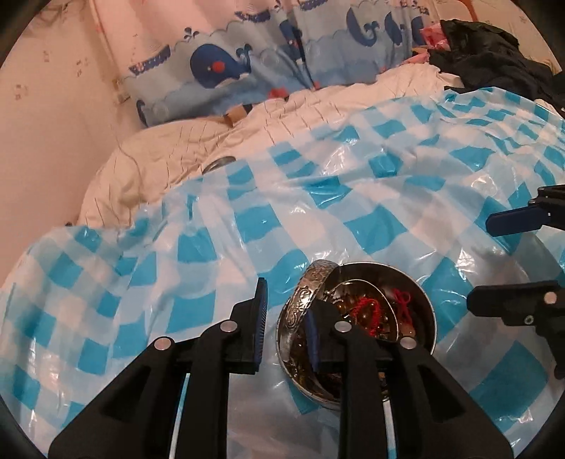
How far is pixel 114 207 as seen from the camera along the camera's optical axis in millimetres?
482

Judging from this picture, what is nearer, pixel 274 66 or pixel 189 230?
pixel 189 230

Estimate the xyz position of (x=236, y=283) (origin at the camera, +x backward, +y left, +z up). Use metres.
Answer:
(-0.230, 0.048, -0.058)

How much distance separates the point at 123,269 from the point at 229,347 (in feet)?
1.337

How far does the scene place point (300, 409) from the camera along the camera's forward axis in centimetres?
11.4

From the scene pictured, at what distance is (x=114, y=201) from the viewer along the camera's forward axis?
0.483m

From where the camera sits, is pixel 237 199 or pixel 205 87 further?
pixel 205 87

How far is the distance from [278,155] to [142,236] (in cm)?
35.9

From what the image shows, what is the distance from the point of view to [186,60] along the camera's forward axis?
634 millimetres

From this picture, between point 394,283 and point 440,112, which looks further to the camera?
point 440,112

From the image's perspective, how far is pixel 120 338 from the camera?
17.6 centimetres

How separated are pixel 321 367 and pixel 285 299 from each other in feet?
0.415

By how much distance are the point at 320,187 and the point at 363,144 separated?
0.116 meters

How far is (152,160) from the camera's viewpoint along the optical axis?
653mm

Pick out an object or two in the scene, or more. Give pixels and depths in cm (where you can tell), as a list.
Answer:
- embossed silver bangle [307, 296]
- metal tin [429, 310]: 10.2 cm

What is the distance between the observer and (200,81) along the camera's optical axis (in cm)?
71.5

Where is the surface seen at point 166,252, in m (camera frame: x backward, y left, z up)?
(-0.268, 0.155, -0.029)

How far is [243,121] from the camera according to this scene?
0.744 metres
